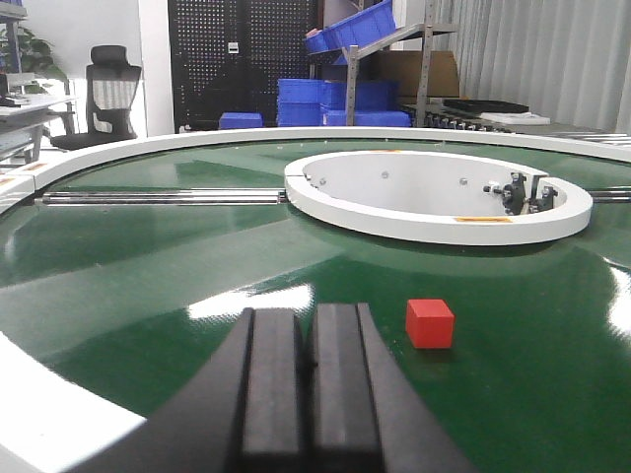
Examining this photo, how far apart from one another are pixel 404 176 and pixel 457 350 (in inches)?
34.71

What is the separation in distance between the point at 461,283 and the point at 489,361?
0.17 metres

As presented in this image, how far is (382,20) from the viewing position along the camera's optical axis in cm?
268.7

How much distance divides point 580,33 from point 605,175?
1911 millimetres

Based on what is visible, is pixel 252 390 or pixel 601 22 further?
pixel 601 22

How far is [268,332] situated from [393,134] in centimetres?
176.4

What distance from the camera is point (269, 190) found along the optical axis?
3.340ft

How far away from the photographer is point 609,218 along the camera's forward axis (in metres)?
0.87

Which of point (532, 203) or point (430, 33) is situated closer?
point (532, 203)

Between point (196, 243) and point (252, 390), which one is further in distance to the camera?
point (196, 243)

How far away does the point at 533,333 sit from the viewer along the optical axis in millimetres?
491

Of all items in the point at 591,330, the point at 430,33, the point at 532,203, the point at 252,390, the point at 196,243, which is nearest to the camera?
the point at 252,390

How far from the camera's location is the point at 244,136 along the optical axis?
167.7 centimetres

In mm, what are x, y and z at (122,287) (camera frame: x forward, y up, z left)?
(577, -86, 215)

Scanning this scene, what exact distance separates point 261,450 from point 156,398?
13.64 inches

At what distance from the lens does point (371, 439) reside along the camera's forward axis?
0.08 metres

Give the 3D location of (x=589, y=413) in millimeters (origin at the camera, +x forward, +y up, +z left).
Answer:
(377, -153, -218)

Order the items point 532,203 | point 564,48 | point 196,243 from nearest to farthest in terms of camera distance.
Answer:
point 196,243, point 532,203, point 564,48

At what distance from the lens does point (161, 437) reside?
75 millimetres

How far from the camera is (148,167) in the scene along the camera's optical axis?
1.23m

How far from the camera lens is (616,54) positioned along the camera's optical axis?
2470 millimetres

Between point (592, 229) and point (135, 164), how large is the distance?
3.380 feet

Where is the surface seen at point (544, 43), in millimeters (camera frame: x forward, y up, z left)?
(3050, 1057, -1484)
